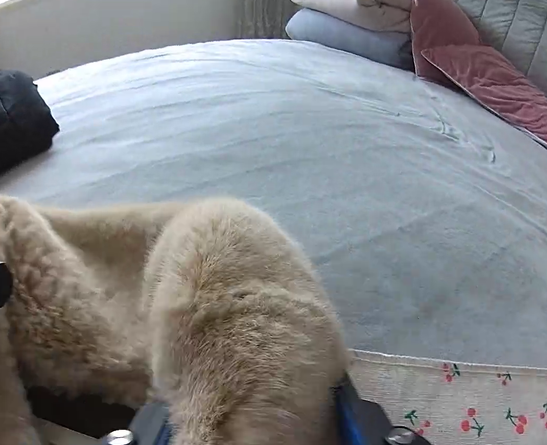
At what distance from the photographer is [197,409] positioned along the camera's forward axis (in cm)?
7.2

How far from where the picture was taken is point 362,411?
0.257 feet

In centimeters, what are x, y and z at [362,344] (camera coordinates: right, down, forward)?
(5.2, 6.8, 17.1)

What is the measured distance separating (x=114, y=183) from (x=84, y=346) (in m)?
0.22

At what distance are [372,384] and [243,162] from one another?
0.24 meters

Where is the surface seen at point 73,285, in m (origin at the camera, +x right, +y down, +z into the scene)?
(-0.089, 0.024, 0.122)

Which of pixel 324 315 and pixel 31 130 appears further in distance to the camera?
pixel 31 130

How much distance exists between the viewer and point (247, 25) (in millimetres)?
1874

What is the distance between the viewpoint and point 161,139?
0.38 m

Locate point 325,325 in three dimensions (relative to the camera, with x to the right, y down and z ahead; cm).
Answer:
(1.7, 3.3, 10.1)

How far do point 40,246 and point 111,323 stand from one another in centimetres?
5.1

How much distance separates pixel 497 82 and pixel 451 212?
0.83 m

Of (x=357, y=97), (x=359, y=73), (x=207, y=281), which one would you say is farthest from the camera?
(x=359, y=73)

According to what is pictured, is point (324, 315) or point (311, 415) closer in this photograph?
point (311, 415)

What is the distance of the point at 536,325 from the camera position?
18.9cm

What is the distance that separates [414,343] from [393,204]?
151 mm

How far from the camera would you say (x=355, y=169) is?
1.108ft

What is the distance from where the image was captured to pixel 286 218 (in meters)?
0.26

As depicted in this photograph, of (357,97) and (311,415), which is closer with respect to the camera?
(311,415)

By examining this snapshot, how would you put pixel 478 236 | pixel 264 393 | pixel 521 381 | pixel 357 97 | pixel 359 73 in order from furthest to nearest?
pixel 359 73 → pixel 357 97 → pixel 478 236 → pixel 521 381 → pixel 264 393

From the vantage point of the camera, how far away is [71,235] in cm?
14.4

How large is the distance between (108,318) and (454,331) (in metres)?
0.20

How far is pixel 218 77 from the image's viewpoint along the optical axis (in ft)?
2.08
